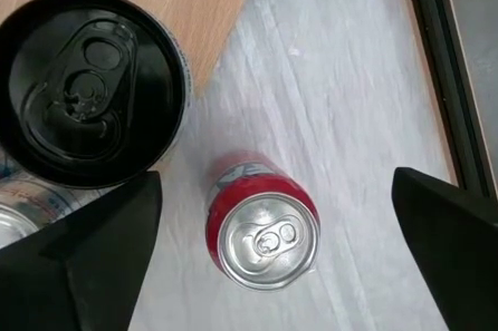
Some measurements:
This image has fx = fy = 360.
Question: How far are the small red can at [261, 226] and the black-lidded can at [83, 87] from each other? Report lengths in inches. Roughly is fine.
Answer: roughly 5 inches

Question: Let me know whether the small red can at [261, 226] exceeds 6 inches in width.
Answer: no

